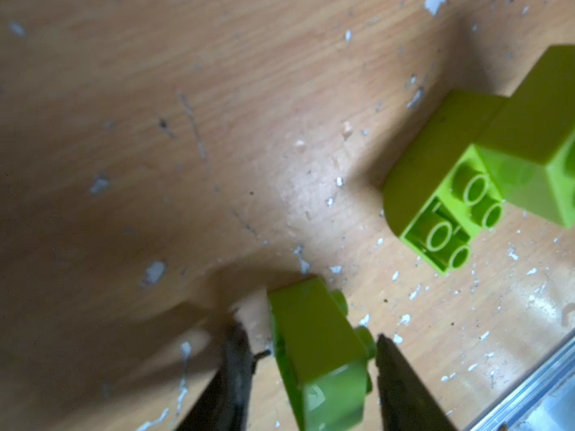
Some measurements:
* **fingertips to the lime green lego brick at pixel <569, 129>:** 94 millimeters
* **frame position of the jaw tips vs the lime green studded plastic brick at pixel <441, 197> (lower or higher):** lower
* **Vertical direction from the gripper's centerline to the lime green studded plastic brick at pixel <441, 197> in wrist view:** up
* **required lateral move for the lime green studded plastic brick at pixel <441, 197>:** right
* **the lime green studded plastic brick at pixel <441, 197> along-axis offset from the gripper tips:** 10 millimeters
